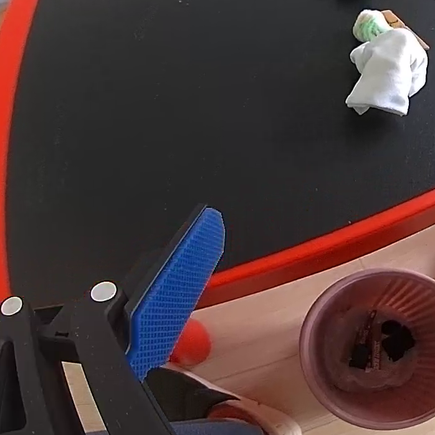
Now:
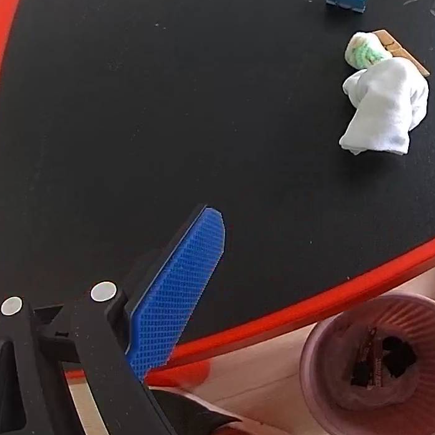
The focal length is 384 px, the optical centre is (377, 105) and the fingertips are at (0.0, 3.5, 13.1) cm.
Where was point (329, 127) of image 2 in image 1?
[336, 90]
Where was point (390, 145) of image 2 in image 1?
[391, 103]
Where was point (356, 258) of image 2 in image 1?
[359, 205]
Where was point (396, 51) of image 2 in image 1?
[399, 27]
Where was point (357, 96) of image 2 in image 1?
[362, 61]
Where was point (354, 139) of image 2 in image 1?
[359, 97]
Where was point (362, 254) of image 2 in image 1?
[365, 202]
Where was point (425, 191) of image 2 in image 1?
[423, 149]
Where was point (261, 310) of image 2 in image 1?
[270, 250]
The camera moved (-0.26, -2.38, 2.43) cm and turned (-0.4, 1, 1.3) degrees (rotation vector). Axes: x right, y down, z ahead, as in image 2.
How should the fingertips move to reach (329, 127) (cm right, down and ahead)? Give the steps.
Match in image 1: (336, 90)
Lens distortion: small
With the camera's turn undone = (336, 90) rotated by (0.4, -1, -1.3) degrees = (329, 88)
Disparity in y = 88 − 127 = -39 px
Pixels from centre = 88 − 105 = -17 px
Depth = (focal length × move down − pixels from centre × move ahead) / disparity = (384 × (-2.38) − (-17) × 2.43) / (-39) = (-913.92 − (-41.31)) / (-39) = -872.61 / (-39) = 22.4 cm
Right of the camera = (x − centre x) × depth / focal length = (329 − 377) × 22.4 / 384 = -2.8 cm
Down from the camera = (y − centre y) × depth / focal length = (127 − 105) × 22.4 / 384 = 1.3 cm
Offset = (right, down, depth) − fingertips = (-2.8, 1.3, 22.4) − (0.0, 3.5, 13.1) = (-2.8, -2.2, 9.3) cm
Between the fingers? no
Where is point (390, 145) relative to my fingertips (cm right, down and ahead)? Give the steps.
Match in image 1: (391, 103)
Lens distortion: small
With the camera's turn undone = (391, 103) rotated by (0.4, -1, -1.3) degrees = (384, 100)
Disparity in y = 100 − 145 = -45 px
Pixels from centre = 100 − 105 = -5 px
Depth = (focal length × move down − pixels from centre × move ahead) / disparity = (384 × (-2.38) − (-5) × 2.43) / (-45) = (-913.92 − (-12.15)) / (-45) = -901.77 / (-45) = 20.0 cm
Right of the camera = (x − centre x) × depth / focal length = (390 − 377) × 20.0 / 384 = 0.7 cm
Down from the camera = (y − centre y) × depth / focal length = (145 − 105) × 20.0 / 384 = 2.1 cm
Offset = (right, down, depth) − fingertips = (0.7, 2.1, 20.0) − (0.0, 3.5, 13.1) = (0.7, -1.4, 6.9) cm
Between the fingers? no
